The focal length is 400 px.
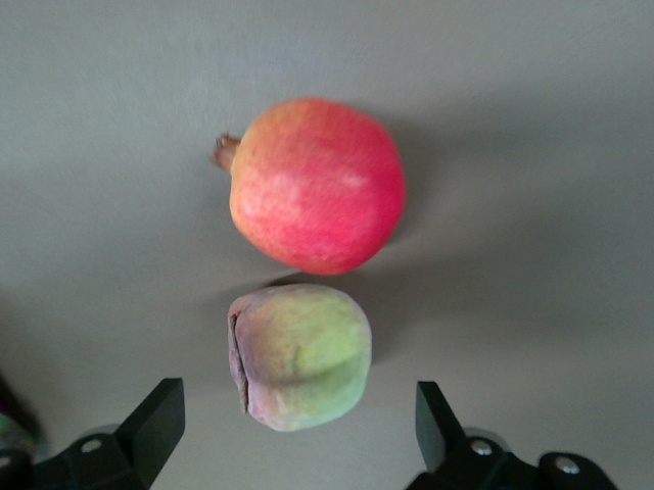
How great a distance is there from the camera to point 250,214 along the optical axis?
15.6 centimetres

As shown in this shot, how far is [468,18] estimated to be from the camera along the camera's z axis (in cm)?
18.4

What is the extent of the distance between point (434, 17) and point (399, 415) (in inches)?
9.02

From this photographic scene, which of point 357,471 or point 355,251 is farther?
point 357,471

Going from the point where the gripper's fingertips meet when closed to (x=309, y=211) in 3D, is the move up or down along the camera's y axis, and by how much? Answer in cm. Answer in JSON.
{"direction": "up", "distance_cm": 7.3}

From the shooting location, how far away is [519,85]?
7.53 inches

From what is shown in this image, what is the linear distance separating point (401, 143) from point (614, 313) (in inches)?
6.24

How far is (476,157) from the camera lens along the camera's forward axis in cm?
20.3

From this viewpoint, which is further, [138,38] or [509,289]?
[509,289]

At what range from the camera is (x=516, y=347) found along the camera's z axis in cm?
23.5

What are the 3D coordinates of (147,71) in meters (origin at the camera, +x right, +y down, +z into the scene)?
(-0.092, -0.089, 0.199)

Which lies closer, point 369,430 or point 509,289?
point 509,289

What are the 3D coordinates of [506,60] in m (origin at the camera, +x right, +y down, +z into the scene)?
(0.085, -0.089, 0.188)

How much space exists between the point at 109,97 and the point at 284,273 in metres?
0.131

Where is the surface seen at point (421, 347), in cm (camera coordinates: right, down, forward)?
(5.6, 6.1, 23.9)

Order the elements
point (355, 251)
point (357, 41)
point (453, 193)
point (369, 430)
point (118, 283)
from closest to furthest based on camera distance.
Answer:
point (355, 251), point (357, 41), point (453, 193), point (118, 283), point (369, 430)

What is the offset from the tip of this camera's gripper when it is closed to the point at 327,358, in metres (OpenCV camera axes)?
(0.010, -0.010, 0.012)

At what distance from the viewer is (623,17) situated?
0.180 m

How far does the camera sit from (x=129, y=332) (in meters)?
0.247

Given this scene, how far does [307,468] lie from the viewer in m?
0.274

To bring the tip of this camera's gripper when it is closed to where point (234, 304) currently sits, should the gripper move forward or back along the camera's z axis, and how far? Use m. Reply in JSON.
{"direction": "forward", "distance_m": 0.058}

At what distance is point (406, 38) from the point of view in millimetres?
188

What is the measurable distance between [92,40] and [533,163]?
0.760ft

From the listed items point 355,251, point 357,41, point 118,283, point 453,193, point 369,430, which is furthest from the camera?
point 369,430

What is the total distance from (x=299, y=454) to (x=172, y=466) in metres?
0.094

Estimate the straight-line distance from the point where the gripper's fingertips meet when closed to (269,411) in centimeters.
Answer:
2.7
